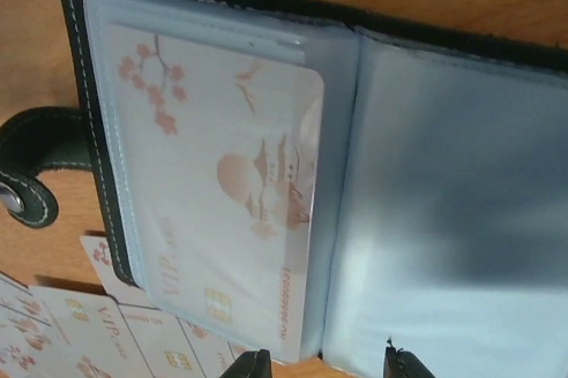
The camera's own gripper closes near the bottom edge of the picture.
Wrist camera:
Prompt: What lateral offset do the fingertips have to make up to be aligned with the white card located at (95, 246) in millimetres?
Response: 86 millimeters left

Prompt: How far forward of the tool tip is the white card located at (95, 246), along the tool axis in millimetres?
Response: 73 millimeters

